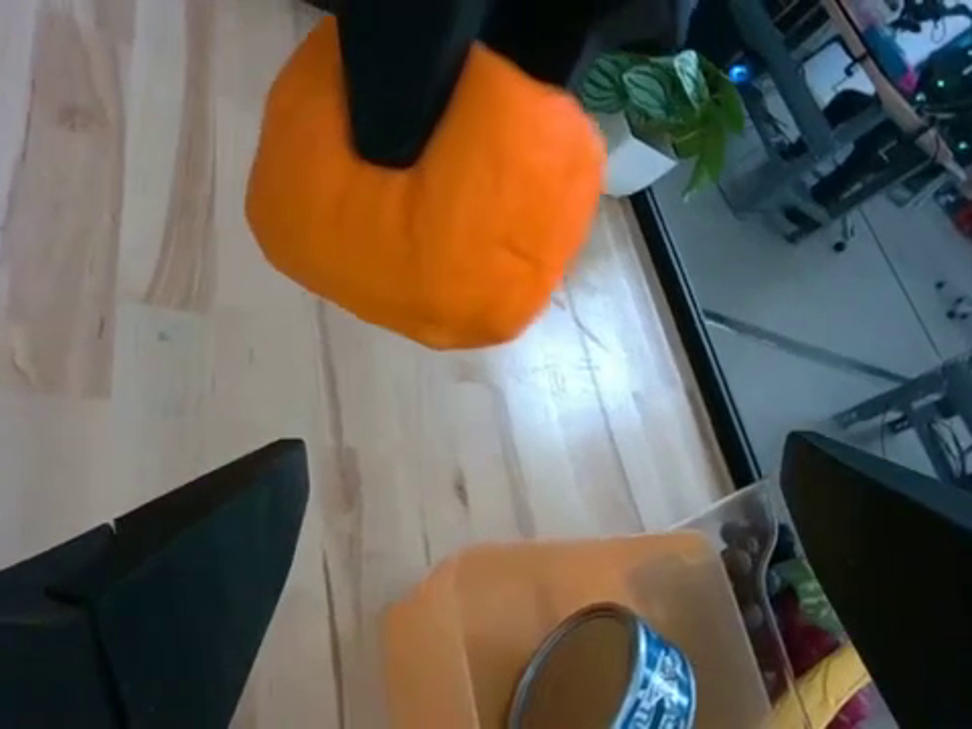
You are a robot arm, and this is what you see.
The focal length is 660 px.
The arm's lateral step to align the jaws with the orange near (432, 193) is 0.9 inches left.
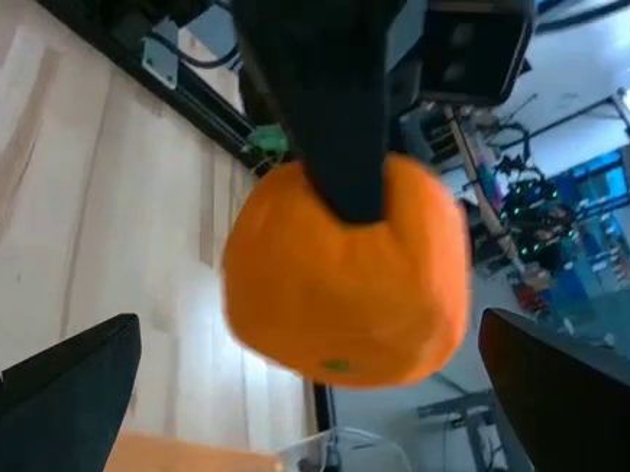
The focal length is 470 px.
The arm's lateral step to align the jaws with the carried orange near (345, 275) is 0.2 inches right.
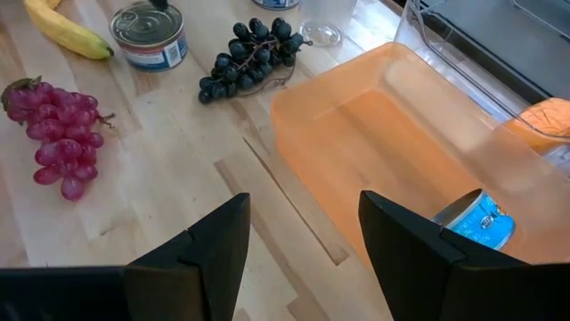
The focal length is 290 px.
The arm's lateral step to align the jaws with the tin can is 6.8 inches left.
